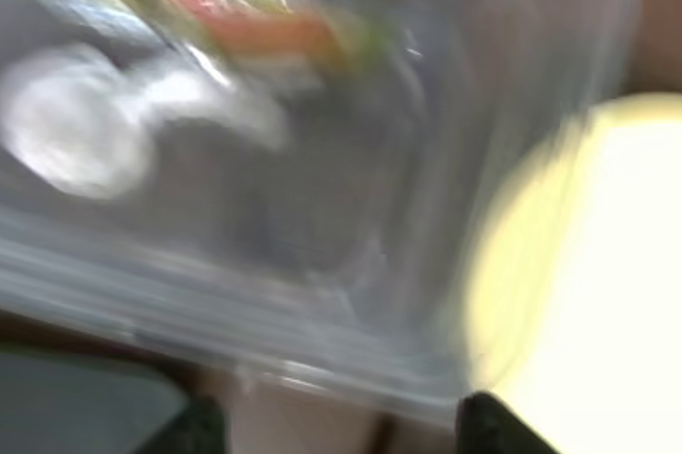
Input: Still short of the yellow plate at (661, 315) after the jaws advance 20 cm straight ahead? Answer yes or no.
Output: no
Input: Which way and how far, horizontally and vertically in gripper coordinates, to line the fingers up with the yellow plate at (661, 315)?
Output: 14.6 cm right / 7.9 cm down
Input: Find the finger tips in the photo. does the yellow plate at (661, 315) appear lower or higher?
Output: higher
